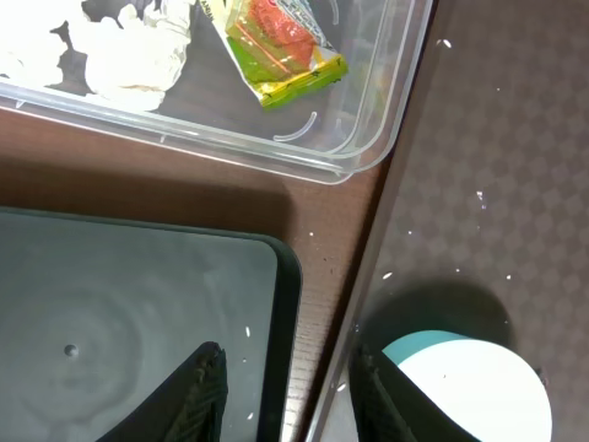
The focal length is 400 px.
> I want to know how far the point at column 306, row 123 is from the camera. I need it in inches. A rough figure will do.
10 in.
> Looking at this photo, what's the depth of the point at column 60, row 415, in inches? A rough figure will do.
10 in.
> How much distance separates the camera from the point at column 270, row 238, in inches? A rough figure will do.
9 in.
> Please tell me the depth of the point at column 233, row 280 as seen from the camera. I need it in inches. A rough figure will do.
10 in.
